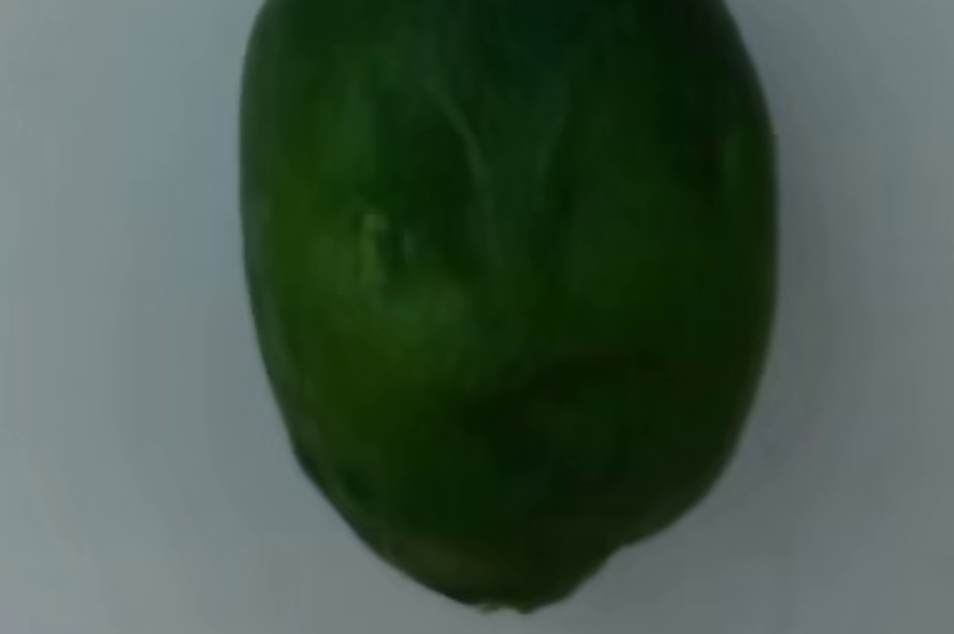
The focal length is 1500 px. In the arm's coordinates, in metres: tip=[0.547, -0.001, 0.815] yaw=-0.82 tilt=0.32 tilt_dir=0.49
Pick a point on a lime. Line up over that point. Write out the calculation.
Lime: pixel (510, 208)
Spot straight below the gripper: (424, 396)
Offset right in the image ≈ 0.009 m
Offset up in the image ≈ 0.018 m
Image right, in the arm's axes = (cos(yaw), sin(yaw)) = (cos(-0.82), sin(-0.82)) = (0.682, -0.731)
Image up, in the arm's axes = (-sin(yaw), cos(yaw)) = (0.731, 0.682)
Move = offset right × image right + offset up × image up = 0.009 × (0.682, -0.731) + 0.018 × (0.731, 0.682) = (0.019, 0.006) m
Goal = tip + move = (0.547, -0.001) + (0.019, 0.006) = (0.566, 0.005) m
Distance to move = √(0.019² + 0.006²) = 0.01992 m
Lined up before moving (within 0.02 m)? 0.01992 < 0.02, so yes
